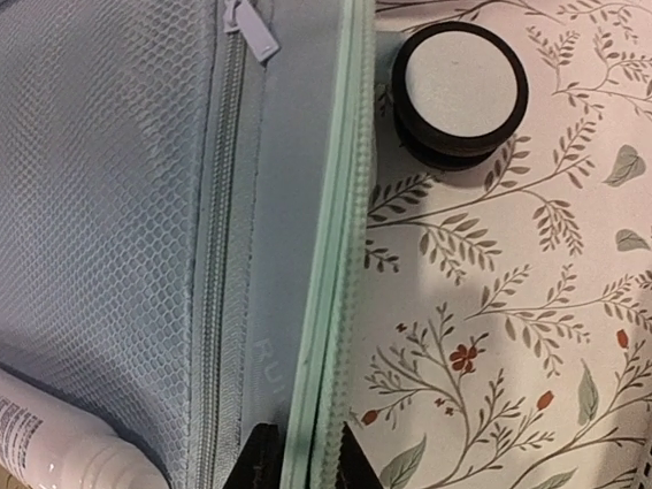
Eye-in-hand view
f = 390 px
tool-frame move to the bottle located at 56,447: left 8.8 cm / down 2.9 cm / forward 0.6 cm
